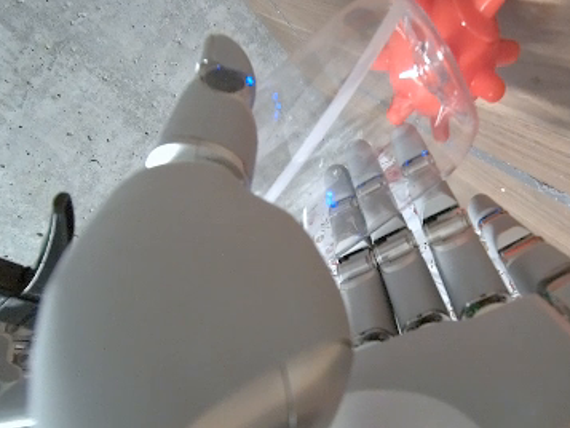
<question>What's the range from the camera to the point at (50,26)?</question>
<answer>677mm</answer>
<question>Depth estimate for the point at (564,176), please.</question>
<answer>202mm</answer>
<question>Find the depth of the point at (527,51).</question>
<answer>153mm</answer>
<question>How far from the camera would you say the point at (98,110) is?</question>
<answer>743mm</answer>
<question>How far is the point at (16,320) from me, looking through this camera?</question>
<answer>251mm</answer>
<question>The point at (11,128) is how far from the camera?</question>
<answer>725mm</answer>
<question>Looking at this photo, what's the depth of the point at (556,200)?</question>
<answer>235mm</answer>
